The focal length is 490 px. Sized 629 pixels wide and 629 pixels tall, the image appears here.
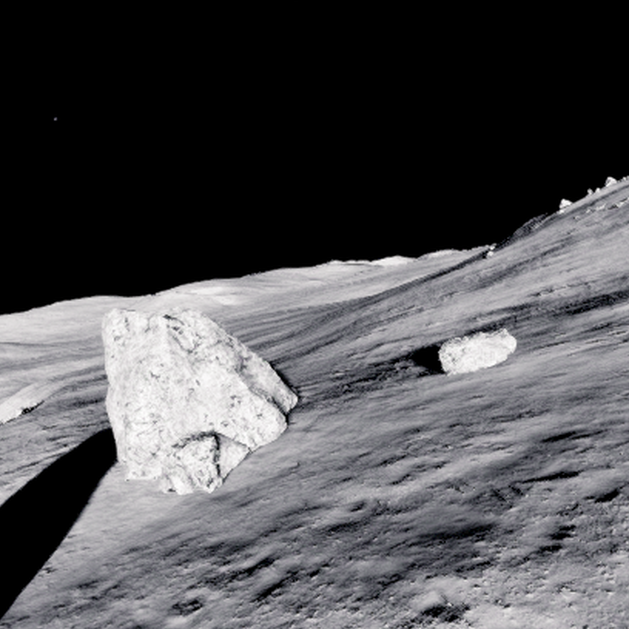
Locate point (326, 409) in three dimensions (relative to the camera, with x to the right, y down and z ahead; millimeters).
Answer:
(406, 3751, 18737)

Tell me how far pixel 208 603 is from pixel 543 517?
6067 millimetres

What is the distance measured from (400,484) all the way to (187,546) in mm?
5324

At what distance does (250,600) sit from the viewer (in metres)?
8.05

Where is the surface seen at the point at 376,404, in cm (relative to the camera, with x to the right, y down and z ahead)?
(217, 329, 1734)

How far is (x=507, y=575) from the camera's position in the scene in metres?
6.54

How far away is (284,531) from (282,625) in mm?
3104

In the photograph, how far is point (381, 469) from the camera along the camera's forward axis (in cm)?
1171

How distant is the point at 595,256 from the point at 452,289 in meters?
10.4

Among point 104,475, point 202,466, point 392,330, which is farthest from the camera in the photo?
point 392,330

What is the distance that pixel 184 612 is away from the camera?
8423 millimetres

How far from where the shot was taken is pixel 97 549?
1294cm

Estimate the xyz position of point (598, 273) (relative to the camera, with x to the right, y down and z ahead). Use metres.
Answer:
(16.45, -2.07, 30.60)

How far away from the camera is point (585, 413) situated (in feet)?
38.2

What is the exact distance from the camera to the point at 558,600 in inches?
232

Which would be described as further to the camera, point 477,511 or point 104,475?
point 104,475

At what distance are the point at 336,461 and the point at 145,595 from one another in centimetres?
595

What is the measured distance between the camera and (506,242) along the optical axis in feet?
243

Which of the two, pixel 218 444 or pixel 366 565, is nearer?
pixel 366 565

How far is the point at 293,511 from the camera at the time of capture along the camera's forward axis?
36.2ft

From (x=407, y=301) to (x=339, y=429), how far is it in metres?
31.2

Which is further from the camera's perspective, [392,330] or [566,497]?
[392,330]

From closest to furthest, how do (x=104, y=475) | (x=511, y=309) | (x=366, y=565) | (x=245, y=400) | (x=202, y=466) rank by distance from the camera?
(x=366, y=565), (x=202, y=466), (x=245, y=400), (x=104, y=475), (x=511, y=309)
